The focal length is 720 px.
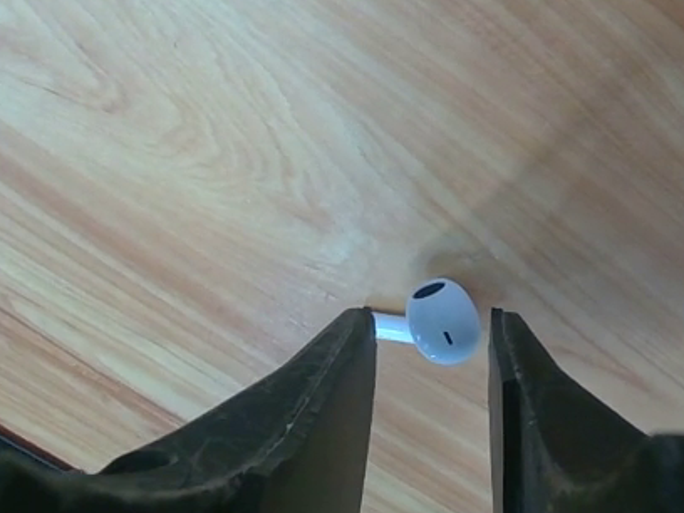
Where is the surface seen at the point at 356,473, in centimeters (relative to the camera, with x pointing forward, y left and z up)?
(13.0, -0.3, -3.9)

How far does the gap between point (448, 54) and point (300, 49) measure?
2.8cm

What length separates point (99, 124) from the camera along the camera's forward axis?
6.54 inches

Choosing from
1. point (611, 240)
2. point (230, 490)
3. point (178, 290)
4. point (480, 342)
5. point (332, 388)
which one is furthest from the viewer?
point (178, 290)

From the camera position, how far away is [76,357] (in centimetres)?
23.0

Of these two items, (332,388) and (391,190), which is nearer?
(332,388)

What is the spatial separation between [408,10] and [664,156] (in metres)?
0.052

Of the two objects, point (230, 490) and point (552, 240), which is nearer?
point (230, 490)

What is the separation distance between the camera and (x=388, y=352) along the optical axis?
7.10 inches

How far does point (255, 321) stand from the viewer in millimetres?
190

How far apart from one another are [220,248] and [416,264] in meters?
0.049

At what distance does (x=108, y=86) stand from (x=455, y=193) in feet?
0.249

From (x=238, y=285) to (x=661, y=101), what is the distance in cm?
10.9

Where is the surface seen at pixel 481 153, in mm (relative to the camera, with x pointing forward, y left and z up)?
(135, -27, 20)

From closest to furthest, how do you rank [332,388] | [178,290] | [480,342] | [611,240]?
[332,388]
[611,240]
[480,342]
[178,290]

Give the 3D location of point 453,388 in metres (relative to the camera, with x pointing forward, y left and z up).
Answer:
(0.180, -0.029, -0.033)

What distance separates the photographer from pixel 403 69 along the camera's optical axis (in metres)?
0.130

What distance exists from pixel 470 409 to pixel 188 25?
0.112 meters

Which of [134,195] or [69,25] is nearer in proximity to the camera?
[69,25]

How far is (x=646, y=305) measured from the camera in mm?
143

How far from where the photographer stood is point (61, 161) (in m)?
0.178

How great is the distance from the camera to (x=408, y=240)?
155 millimetres

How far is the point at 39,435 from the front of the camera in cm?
27.3
